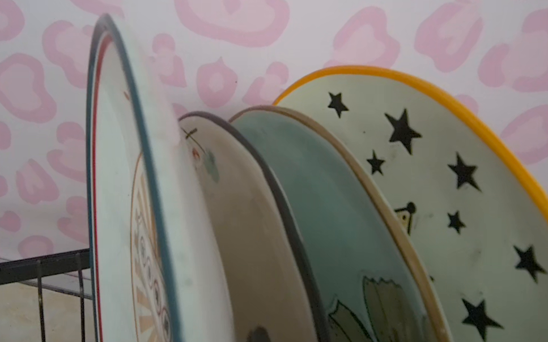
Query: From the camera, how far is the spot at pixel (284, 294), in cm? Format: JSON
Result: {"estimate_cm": 9.6}
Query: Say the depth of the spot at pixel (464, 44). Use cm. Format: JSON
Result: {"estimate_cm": 34.5}
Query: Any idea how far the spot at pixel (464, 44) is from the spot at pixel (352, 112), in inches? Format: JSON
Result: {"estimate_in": 8.3}
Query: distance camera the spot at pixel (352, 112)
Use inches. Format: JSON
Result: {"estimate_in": 7.6}
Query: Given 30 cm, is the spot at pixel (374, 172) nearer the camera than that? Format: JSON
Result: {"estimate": true}
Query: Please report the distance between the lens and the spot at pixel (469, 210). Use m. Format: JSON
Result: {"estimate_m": 0.151}
